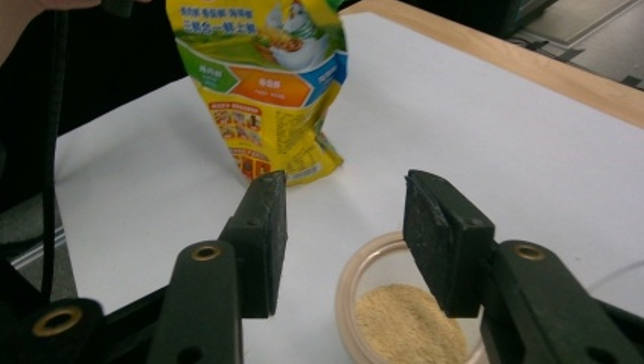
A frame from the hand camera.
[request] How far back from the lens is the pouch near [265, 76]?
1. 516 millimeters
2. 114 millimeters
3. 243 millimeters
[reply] 3. 243 millimeters
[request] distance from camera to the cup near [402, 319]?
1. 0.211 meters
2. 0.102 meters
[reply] 1. 0.211 meters
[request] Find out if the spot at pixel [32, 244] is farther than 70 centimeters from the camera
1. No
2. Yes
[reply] 2. Yes
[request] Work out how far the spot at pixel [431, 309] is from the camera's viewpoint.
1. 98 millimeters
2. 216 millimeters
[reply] 2. 216 millimeters
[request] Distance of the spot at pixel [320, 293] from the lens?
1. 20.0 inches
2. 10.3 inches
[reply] 2. 10.3 inches
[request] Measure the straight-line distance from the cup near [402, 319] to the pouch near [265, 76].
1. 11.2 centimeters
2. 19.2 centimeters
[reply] 2. 19.2 centimeters
